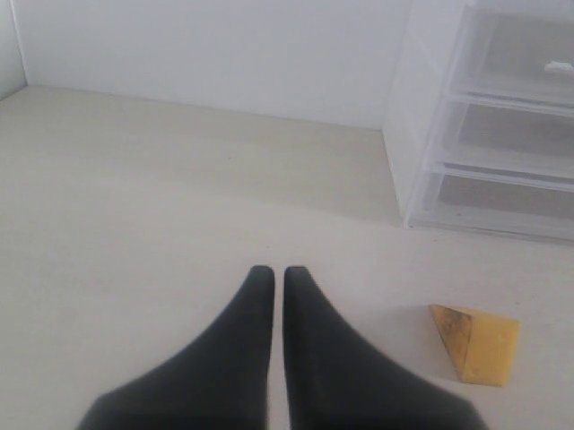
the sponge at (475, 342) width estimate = 2in
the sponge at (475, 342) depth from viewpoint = 12in
